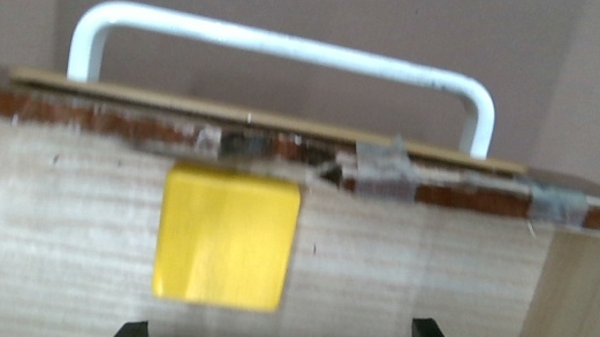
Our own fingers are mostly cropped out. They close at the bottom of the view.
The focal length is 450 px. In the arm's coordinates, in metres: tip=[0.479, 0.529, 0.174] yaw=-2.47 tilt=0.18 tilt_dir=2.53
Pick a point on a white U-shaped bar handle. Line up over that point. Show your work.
White U-shaped bar handle: at (106, 15)
Spot straight below the gripper: (281, 181)
Gap right in the image: about -0.059 m
Gap up in the image: about 0.111 m
Image right, in the arm's axes = (cos(yaw), sin(yaw)) = (cos(-2.47), sin(-2.47)) = (-0.783, -0.622)
Image up, in the arm's axes = (-sin(yaw), cos(yaw)) = (0.622, -0.783)
Move = gap right * image right + gap up * image up = -0.059 * (-0.783, -0.622) + 0.111 * (0.622, -0.783) = (0.115, -0.050) m
New position = tip + move = (0.479, 0.529) + (0.115, -0.050) = (0.594, 0.479) m
Distance to move = sqrt(0.115^2 + (-0.050)^2) = 0.125 m
Already lined up (within 0.02 m)? 0.125 >= 0.02, so no
